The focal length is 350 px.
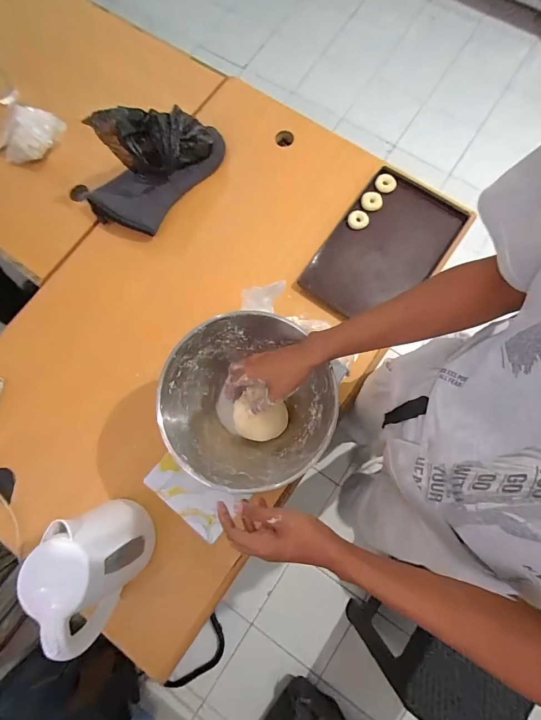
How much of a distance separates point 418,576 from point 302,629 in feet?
3.934

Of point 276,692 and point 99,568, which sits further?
point 276,692

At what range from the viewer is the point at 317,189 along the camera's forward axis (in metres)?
0.919

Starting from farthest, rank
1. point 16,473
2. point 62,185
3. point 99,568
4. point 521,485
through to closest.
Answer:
point 62,185, point 16,473, point 99,568, point 521,485

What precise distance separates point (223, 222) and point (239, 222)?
0.044 metres

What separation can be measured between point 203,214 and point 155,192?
114 mm

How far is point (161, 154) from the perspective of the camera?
29.25 inches

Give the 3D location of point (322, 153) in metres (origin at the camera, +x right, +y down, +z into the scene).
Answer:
(0.129, -0.513, 0.879)

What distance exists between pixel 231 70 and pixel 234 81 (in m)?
1.231

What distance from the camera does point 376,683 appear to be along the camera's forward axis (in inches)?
49.66

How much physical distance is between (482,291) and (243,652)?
4.822ft

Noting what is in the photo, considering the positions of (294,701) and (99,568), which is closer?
(99,568)

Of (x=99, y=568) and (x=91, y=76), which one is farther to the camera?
(x=91, y=76)

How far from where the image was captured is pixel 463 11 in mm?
1642

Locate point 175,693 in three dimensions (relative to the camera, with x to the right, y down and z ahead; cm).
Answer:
(-32.7, 114.7, 121.8)

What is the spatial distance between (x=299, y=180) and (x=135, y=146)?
39.8 centimetres

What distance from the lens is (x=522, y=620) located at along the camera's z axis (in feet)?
1.100

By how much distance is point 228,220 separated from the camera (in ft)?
2.919

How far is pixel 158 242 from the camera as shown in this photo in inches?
33.01

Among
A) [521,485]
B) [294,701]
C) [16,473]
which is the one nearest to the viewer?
[521,485]

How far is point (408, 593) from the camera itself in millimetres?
371

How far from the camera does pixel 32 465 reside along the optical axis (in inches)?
30.73

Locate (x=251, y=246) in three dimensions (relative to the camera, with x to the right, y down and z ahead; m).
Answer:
(-0.048, -0.292, 0.913)
